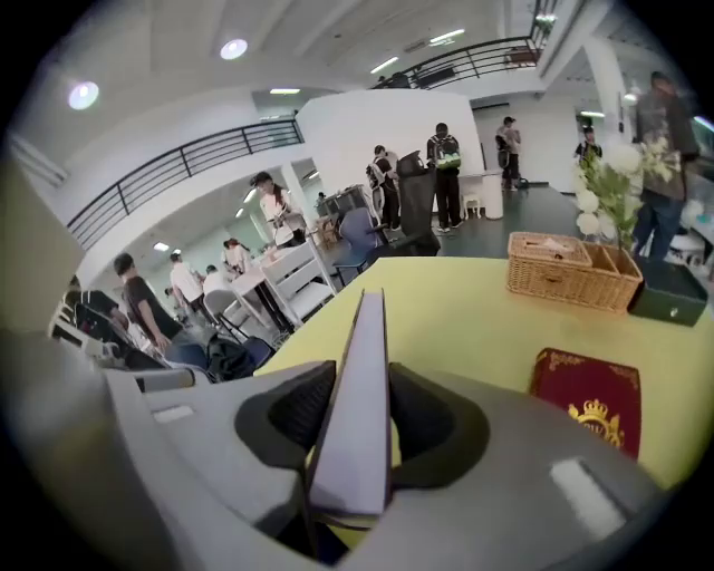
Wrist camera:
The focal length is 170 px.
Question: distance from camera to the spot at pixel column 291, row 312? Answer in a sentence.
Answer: The depth of the spot at pixel column 291, row 312 is 1011 millimeters.

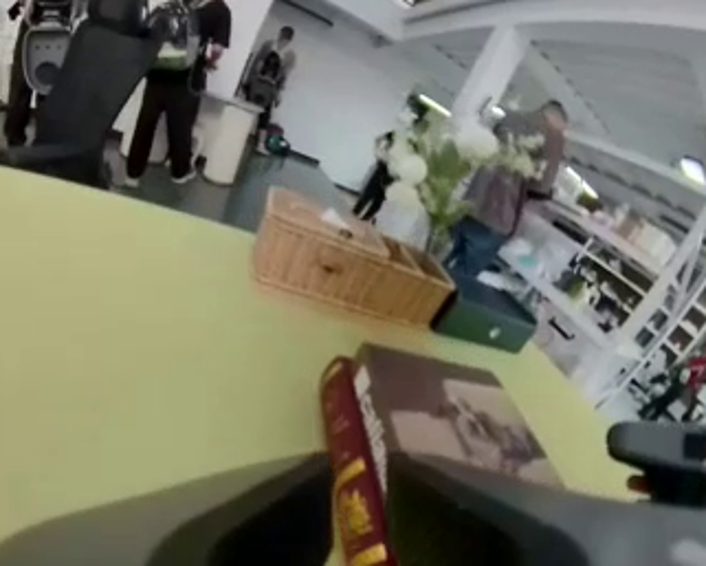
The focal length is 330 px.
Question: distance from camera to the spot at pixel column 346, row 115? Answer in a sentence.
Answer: The depth of the spot at pixel column 346, row 115 is 5179 millimeters.

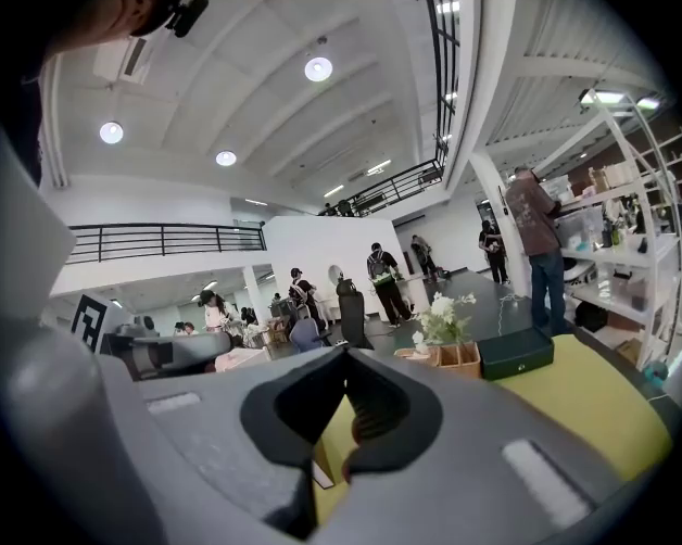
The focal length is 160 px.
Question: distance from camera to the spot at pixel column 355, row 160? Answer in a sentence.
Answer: The depth of the spot at pixel column 355, row 160 is 5581 millimeters.

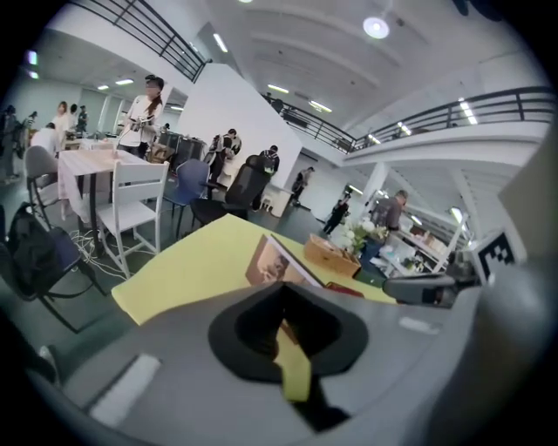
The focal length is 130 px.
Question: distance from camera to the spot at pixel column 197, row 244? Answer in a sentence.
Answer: The depth of the spot at pixel column 197, row 244 is 402 millimeters.

